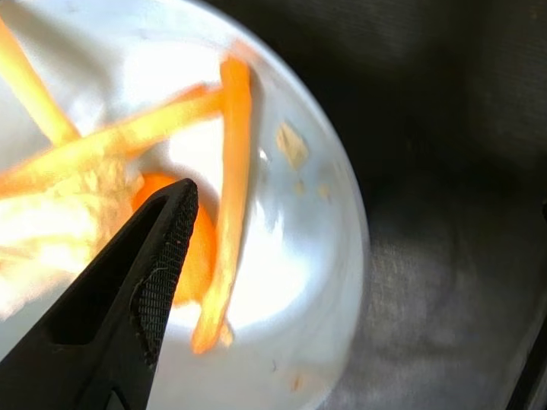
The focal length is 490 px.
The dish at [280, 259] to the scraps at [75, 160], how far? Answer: I'd say 6.4 centimeters.
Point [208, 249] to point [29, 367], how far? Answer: I'd say 8.6 centimeters.
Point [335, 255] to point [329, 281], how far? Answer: I'd say 0.8 centimeters.
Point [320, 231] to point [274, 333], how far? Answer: I'd say 3.6 centimeters.
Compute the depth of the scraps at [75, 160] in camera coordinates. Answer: It's about 13.6 centimeters away.
